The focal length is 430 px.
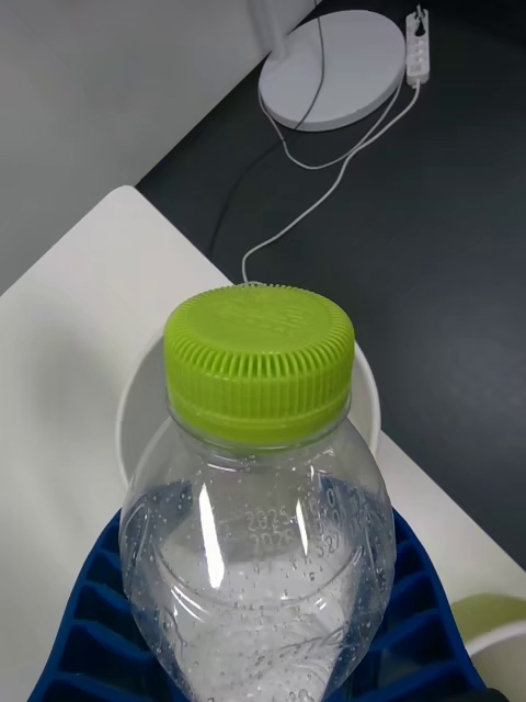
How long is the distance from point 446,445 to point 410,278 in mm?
515

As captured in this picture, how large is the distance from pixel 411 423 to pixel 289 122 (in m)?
1.216

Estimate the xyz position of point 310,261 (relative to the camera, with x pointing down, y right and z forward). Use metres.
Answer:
(-0.312, 0.176, 1.453)

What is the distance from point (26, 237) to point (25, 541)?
4.389 feet

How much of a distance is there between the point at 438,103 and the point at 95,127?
121.6cm

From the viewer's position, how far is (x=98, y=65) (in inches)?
53.98

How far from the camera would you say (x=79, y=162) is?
5.100 feet

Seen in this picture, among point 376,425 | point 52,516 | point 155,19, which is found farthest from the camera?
point 155,19

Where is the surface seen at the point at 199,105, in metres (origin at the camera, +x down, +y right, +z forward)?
(-1.019, -0.239, 1.751)

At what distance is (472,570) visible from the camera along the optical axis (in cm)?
43.5

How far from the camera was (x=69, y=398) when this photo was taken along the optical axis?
0.660m

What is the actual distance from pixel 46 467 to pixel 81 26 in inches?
52.25

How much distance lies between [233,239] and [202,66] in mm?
697

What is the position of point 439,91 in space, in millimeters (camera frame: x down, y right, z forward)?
(-941, 651, 1523)

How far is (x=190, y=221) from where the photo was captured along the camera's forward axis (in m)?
1.669

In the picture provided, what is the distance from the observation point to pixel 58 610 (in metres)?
0.550

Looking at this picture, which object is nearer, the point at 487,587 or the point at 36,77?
the point at 487,587

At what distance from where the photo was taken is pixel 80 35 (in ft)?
4.205

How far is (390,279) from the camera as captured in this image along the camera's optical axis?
134.8 centimetres

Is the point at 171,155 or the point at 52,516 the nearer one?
the point at 52,516

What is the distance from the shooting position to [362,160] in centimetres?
152.4

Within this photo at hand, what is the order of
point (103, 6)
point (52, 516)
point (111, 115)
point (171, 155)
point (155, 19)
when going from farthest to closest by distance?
point (171, 155)
point (111, 115)
point (155, 19)
point (103, 6)
point (52, 516)

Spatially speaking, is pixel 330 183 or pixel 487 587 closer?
pixel 487 587
